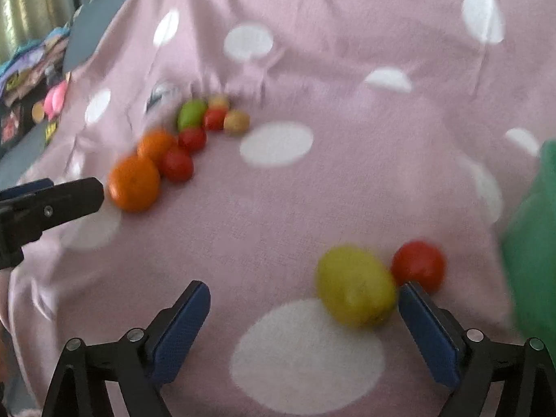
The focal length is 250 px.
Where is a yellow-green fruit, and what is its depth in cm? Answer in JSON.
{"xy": [356, 287], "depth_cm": 11.1}
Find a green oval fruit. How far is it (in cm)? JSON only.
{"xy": [192, 114], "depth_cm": 23.7}
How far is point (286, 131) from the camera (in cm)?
24.2
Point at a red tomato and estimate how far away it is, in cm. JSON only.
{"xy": [419, 262], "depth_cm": 11.6}
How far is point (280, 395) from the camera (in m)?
0.09
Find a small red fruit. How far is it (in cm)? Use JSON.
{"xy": [192, 139], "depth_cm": 21.5}
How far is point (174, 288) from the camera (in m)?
0.14
